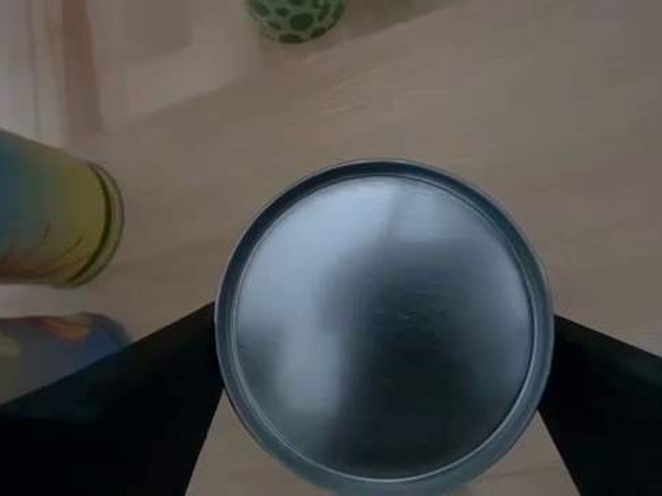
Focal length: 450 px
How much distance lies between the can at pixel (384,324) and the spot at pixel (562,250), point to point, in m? 0.118 meters
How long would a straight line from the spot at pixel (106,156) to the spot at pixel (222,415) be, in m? 0.139 meters
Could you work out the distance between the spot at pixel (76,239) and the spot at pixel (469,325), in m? 0.178 meters
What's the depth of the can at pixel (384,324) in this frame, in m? 0.089 meters
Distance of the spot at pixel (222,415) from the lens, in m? 0.195 meters
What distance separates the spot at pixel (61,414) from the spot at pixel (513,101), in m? 0.189 meters
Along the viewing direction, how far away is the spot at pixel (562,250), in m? 0.174 meters
